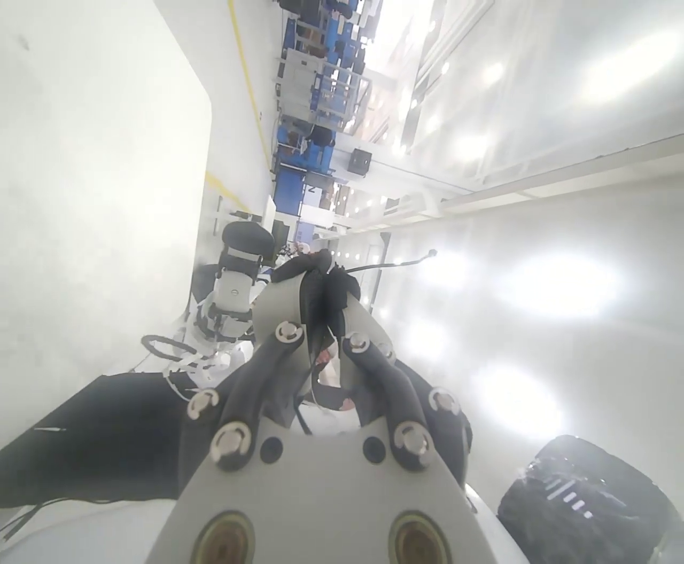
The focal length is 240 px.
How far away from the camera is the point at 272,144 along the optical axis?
506.2 centimetres

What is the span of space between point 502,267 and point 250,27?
500.3cm

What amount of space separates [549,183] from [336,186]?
15.188 ft

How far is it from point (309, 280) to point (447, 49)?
7.36 meters

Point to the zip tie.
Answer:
(371, 267)

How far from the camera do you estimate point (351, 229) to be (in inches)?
292.81

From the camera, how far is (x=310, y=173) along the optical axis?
5776 mm

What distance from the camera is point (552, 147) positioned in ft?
11.92

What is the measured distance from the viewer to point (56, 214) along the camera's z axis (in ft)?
0.91

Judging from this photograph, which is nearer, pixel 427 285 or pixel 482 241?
pixel 482 241

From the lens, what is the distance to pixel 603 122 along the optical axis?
123.27 inches

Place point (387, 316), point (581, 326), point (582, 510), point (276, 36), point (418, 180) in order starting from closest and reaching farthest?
point (582, 510) < point (581, 326) < point (276, 36) < point (418, 180) < point (387, 316)

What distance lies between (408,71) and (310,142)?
2.78 metres

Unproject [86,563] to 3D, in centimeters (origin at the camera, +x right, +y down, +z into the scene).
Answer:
(-25.2, 29.4, 24.7)

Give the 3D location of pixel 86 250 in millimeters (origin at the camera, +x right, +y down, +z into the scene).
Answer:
(-336, -42, 331)

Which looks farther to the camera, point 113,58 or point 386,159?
point 386,159

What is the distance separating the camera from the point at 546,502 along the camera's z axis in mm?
381

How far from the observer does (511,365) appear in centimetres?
396.3
